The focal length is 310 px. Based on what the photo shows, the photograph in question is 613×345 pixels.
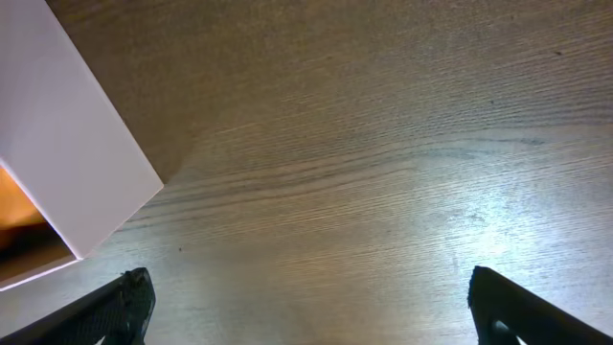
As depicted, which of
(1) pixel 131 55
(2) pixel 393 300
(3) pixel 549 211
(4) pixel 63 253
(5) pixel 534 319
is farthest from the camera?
(2) pixel 393 300

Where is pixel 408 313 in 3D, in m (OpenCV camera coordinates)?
(0.107, 0.146, 0.316)

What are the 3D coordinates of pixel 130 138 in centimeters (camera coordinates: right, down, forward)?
(-14.8, -2.8, 26.4)

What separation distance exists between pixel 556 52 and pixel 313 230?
228 mm

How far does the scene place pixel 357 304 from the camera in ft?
1.037

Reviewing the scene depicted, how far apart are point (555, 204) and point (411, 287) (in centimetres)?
14.3

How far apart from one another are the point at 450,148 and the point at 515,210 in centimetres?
8.4

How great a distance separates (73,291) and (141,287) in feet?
1.126

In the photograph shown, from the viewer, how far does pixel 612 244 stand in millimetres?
269

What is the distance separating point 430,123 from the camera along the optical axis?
24.1 cm

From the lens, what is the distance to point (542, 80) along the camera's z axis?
223mm

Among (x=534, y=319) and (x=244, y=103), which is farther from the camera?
(x=244, y=103)

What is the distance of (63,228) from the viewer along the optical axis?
0.607 feet

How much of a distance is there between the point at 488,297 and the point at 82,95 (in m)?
0.275

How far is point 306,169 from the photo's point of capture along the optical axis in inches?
10.40

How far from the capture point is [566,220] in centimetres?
26.4

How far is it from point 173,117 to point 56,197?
101 millimetres

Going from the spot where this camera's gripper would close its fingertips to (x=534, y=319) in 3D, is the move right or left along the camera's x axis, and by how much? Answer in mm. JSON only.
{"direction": "right", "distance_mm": 51}

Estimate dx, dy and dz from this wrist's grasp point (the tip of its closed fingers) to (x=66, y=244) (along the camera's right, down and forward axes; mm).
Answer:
(-146, 10, 94)

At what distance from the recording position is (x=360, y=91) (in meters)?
0.236

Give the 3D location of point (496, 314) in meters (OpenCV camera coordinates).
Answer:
(0.051, 0.038, 0.081)

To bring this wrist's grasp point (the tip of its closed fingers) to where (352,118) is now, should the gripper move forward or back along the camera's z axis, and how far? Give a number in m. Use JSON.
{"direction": "forward", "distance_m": 0.150}

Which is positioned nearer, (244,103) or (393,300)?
(244,103)

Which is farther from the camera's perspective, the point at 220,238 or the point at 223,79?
the point at 220,238

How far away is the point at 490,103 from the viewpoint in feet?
0.762

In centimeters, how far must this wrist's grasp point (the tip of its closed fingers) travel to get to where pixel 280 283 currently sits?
23.3

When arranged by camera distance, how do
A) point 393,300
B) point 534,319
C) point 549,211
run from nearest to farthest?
point 534,319 → point 549,211 → point 393,300
